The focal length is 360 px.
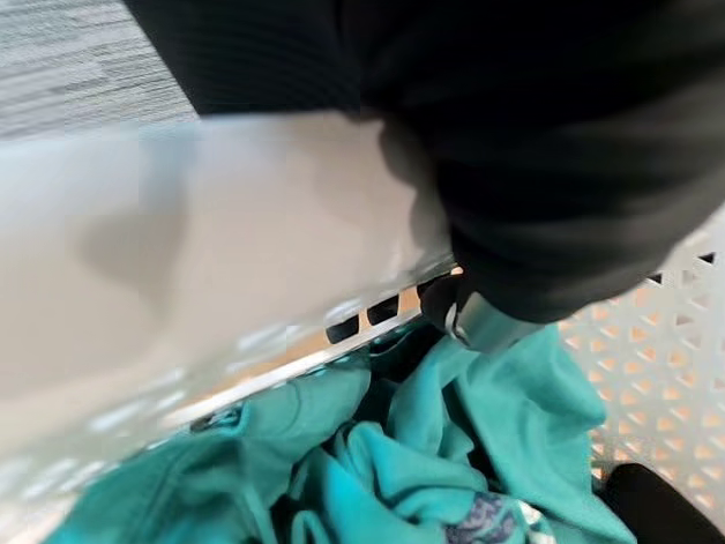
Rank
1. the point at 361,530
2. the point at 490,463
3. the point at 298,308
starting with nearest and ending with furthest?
the point at 298,308 → the point at 361,530 → the point at 490,463

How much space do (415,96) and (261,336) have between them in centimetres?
4.7

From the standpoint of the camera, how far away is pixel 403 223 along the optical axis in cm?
7.3

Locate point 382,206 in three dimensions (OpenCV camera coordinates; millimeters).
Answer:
(4, -13, 70)

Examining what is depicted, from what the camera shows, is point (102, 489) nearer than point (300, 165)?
No

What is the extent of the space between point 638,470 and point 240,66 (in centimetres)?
23.8

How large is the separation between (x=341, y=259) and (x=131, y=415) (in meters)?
0.045

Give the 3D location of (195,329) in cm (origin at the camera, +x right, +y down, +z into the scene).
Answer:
(-2.6, 0.9, 5.7)

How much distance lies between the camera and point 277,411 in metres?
0.118

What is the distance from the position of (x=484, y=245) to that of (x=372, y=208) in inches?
0.87

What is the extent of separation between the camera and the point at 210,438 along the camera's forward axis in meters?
0.112

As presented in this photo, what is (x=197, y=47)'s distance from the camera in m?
0.067

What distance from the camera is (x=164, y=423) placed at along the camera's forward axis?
0.281ft

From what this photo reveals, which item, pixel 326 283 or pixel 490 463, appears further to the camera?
pixel 490 463

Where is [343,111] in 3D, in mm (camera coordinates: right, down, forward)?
(-3, -28, 65)

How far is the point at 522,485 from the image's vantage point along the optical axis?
0.130m

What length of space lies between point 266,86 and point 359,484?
4.42 inches

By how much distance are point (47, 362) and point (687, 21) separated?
0.274ft

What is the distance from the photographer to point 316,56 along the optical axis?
0.205ft

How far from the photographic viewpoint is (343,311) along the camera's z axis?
7.4cm

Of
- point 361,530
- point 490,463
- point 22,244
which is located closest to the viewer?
point 22,244

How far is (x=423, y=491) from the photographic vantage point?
0.115 meters
